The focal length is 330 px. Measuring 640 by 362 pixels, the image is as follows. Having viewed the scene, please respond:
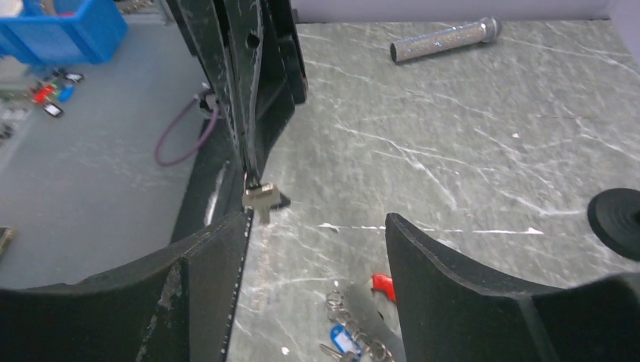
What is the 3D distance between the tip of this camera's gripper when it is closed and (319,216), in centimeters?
36.0

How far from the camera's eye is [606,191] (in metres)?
0.49

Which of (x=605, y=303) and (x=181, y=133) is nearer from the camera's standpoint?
(x=605, y=303)

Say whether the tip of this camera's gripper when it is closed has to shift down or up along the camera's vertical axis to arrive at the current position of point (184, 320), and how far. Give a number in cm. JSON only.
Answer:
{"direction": "down", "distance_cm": 1.9}

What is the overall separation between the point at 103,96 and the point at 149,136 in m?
0.17

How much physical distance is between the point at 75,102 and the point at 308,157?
50.8 centimetres

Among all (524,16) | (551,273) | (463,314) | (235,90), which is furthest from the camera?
(524,16)

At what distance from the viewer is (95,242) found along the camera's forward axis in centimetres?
50.2

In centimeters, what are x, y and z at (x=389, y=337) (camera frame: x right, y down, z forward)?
(8.1, 20.0, 41.2)

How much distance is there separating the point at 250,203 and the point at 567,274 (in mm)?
459

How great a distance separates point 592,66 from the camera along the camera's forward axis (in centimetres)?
64.0

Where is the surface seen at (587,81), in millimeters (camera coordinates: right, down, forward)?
(501, -189, 620)

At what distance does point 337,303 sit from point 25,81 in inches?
31.31

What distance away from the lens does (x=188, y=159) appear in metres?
0.57

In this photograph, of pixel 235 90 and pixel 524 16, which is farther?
pixel 524 16

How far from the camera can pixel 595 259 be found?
0.45 meters

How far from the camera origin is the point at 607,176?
514mm

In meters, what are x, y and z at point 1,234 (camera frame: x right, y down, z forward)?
(-0.506, 0.087, 0.507)

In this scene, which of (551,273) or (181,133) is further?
(181,133)

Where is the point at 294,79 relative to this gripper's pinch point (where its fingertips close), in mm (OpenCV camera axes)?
(-17, -91, 89)

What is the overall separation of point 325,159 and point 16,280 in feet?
1.63

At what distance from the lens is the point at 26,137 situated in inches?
24.61

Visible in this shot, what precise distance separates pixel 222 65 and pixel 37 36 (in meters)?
0.74

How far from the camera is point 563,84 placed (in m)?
0.62

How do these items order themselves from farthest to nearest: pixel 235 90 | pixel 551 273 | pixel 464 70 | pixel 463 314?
pixel 464 70 → pixel 551 273 → pixel 235 90 → pixel 463 314

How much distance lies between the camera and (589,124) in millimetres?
568

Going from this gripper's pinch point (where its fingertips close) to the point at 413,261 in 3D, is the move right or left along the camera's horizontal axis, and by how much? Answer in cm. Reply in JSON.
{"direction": "right", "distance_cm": 3.2}
